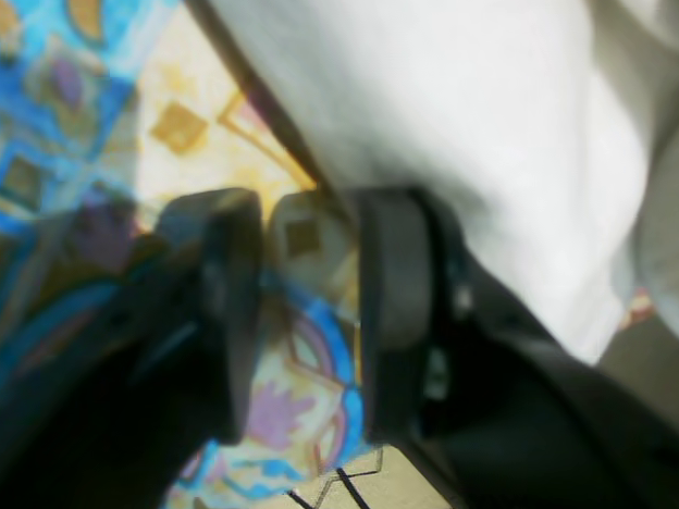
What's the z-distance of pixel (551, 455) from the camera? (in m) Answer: 0.070 m
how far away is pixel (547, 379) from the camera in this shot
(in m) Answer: 0.072 m
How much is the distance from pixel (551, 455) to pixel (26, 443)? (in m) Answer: 0.059 m
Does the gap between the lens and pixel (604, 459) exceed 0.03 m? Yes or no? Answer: yes
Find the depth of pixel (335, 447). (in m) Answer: 0.139 m
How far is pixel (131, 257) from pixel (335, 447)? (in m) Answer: 0.068 m
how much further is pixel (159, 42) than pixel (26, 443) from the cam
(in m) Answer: 0.032 m
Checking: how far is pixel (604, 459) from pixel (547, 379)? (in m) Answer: 0.012 m
